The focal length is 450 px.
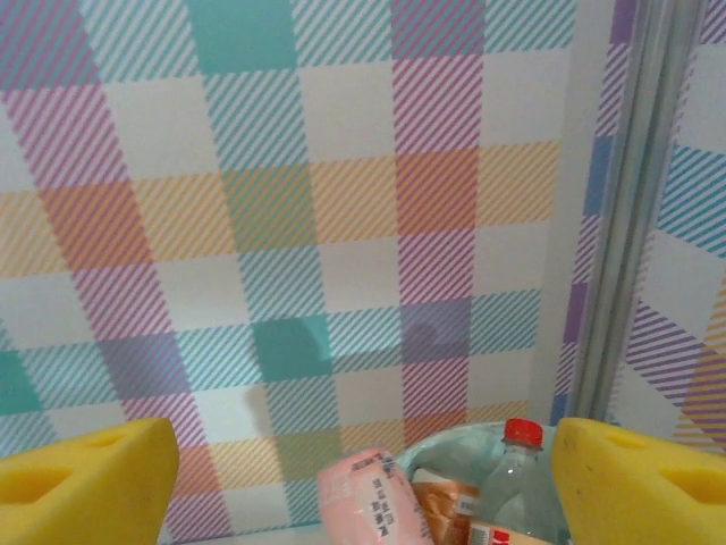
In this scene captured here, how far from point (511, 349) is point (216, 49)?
475 millimetres

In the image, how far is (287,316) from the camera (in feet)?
1.691

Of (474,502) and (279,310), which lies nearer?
(474,502)

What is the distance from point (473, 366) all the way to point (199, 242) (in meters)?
0.370

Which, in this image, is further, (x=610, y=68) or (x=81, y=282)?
(x=81, y=282)

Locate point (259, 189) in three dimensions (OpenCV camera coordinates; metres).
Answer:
(-0.099, -0.086, 0.449)

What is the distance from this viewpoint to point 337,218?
47.2 centimetres

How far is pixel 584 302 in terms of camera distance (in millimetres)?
557

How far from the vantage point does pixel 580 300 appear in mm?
555

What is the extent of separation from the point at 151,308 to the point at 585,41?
0.523 meters

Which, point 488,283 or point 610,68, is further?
point 488,283

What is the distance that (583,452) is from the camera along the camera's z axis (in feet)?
0.266

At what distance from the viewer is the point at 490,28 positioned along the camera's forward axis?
410 millimetres

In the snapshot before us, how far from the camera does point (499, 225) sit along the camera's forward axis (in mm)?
498

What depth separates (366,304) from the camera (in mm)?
522

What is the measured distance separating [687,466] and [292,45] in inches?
16.50

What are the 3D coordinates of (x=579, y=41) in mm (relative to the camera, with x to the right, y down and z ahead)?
(213, -223, 424)
